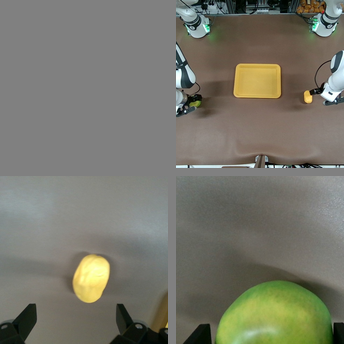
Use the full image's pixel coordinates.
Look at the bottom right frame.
Please report the distance between the lens and the point at (326, 180). -> 0.144 m.
Length of the straight line joining the apple near (275, 332) and the point at (240, 271)? -> 0.070 m.
Measure the straight-line distance from the point at (298, 205) to the point at (326, 180). -> 0.027 m.
